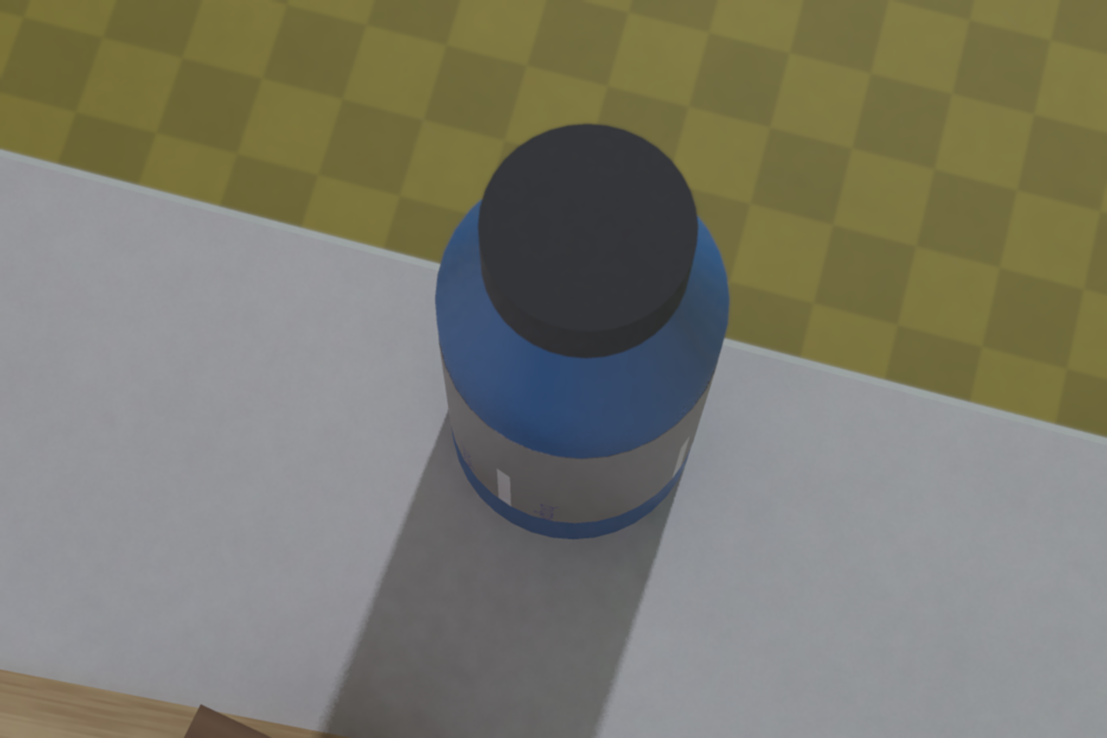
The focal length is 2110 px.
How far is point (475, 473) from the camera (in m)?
0.368
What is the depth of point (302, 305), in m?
0.394
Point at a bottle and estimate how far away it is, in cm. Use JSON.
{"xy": [579, 331], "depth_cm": 28.3}
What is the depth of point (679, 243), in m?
0.287
